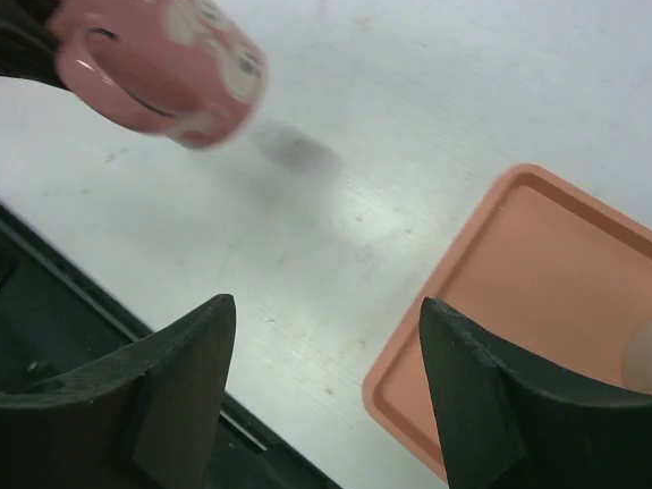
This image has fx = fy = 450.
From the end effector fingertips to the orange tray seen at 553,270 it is 25 centimetres.
